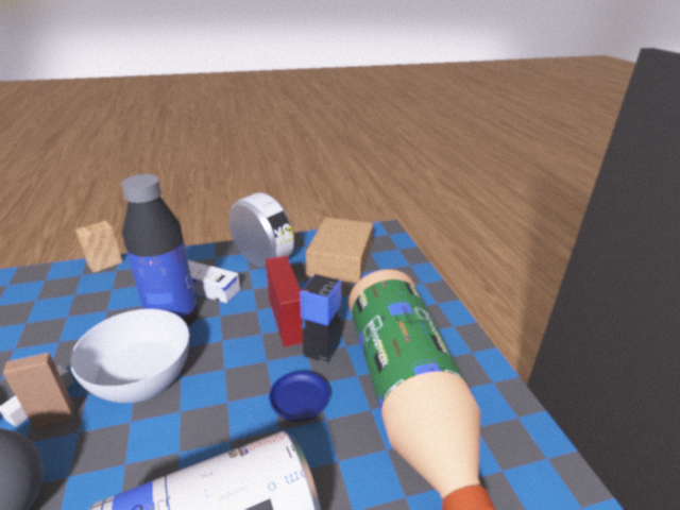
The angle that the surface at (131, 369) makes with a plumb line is 90 degrees.
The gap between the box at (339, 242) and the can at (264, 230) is 0.018m.
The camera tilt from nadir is 57 degrees.
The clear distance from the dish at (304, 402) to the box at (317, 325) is 0.021m.
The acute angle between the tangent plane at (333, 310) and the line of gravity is 0 degrees.
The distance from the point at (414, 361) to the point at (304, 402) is 0.108m.
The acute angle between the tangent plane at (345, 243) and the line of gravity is 90 degrees.
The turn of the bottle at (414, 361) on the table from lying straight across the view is 80 degrees.
